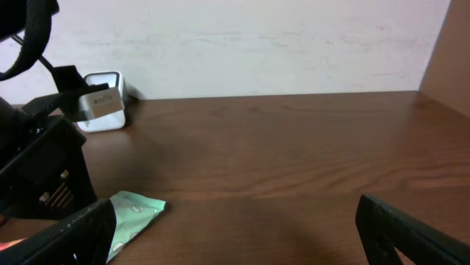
Distance from the fingertips to the mint-green toilet tissue pack: 210 mm.
